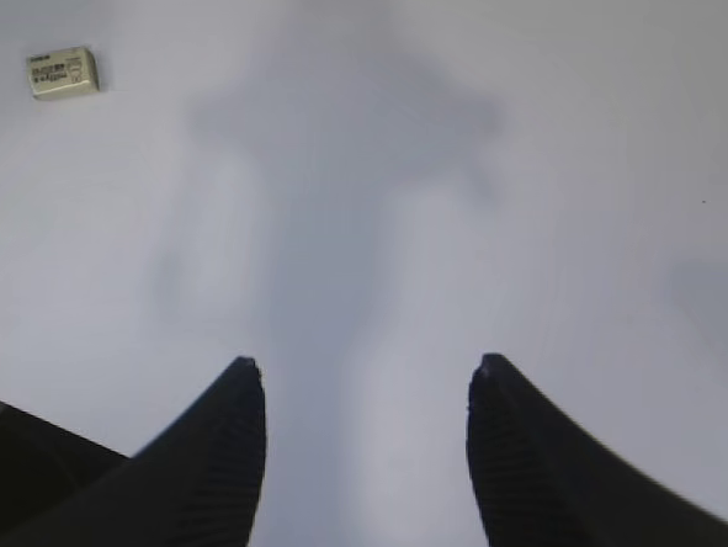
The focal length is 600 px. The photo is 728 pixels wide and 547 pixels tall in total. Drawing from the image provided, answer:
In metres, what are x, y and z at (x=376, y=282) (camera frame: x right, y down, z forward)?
(0.007, 0.005, 0.331)

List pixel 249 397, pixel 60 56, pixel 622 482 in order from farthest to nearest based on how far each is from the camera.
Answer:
pixel 60 56
pixel 249 397
pixel 622 482

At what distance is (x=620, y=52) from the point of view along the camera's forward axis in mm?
326

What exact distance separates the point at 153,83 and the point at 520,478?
0.310 metres

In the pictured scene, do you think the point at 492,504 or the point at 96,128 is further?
the point at 96,128

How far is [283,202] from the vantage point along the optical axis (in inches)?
13.03

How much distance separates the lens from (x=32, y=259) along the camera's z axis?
33.5 cm

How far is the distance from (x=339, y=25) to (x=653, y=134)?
7.14 inches

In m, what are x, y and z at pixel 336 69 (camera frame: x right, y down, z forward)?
(-0.015, -0.112, 0.329)

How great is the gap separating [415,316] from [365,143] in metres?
0.099

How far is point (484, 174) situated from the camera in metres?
0.328

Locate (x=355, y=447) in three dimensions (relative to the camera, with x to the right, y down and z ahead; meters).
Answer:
(-0.005, 0.094, 0.334)

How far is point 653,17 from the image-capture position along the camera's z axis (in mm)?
325

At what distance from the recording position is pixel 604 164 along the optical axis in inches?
12.87

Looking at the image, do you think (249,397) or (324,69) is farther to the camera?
(324,69)

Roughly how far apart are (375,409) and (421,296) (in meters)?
0.067

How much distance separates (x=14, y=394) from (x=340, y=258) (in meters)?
0.193

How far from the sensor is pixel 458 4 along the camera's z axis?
327 mm

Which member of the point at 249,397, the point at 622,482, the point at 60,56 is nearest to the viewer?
the point at 622,482

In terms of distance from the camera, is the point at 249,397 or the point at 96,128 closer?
the point at 249,397

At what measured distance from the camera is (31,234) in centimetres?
33.5

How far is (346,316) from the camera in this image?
332 millimetres

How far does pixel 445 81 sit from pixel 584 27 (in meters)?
0.081
